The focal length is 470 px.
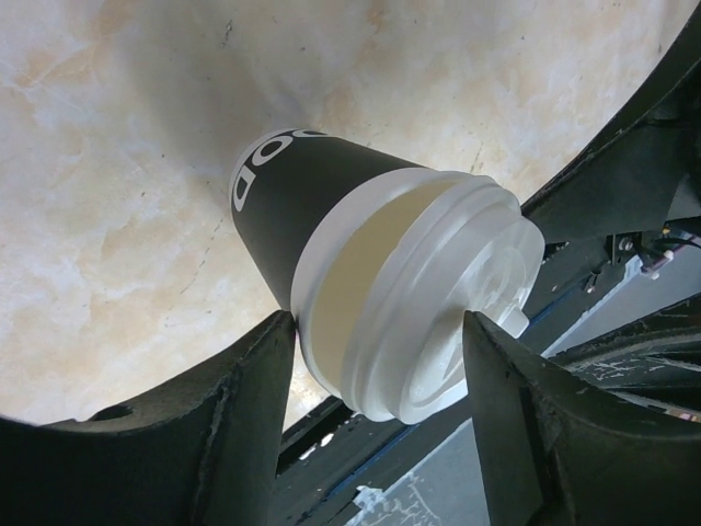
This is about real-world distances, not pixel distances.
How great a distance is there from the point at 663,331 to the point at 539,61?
0.230 m

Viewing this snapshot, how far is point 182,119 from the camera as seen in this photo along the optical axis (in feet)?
0.657

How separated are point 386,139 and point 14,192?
0.551ft

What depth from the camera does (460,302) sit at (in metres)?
0.139

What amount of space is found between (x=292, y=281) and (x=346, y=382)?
3.5 centimetres

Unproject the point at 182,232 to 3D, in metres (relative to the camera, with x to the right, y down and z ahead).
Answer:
(-0.077, -0.014, 0.223)

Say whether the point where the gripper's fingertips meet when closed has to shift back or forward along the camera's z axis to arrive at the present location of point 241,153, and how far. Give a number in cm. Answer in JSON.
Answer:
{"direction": "forward", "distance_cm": 7.1}

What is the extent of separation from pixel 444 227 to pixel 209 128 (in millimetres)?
125

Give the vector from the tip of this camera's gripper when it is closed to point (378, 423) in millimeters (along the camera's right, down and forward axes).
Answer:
(14, 108, 227)

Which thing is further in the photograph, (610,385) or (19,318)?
(19,318)

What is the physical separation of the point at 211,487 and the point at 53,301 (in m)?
0.167

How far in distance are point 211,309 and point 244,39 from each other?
131mm

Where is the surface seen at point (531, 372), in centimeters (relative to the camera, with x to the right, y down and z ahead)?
(3.6, 2.2, 9.2)

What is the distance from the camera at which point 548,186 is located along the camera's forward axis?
0.568 ft

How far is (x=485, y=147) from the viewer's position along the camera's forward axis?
30.0 centimetres

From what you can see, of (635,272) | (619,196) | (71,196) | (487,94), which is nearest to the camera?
(619,196)

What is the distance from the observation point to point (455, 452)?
0.461 meters

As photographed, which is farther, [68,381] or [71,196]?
[68,381]

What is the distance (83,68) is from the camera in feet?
0.575

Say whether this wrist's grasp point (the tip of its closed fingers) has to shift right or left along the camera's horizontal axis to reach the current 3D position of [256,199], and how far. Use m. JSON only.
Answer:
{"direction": "left", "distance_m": 0.046}

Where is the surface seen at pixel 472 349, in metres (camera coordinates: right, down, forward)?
(0.034, 0.024, 0.130)

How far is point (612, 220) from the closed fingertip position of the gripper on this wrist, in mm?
104

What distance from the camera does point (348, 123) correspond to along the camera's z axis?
0.241 metres

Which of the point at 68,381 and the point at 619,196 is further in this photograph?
the point at 68,381

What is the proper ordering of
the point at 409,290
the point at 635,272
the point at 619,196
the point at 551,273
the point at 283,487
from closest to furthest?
the point at 409,290 < the point at 619,196 < the point at 283,487 < the point at 551,273 < the point at 635,272

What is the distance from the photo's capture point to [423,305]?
0.131 m

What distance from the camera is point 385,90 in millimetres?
243
